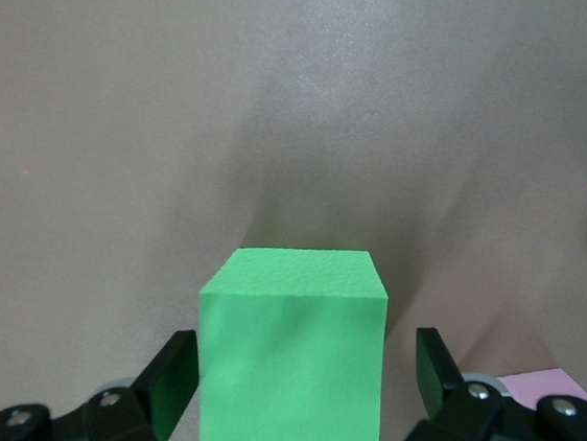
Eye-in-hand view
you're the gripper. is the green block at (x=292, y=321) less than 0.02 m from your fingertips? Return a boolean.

false

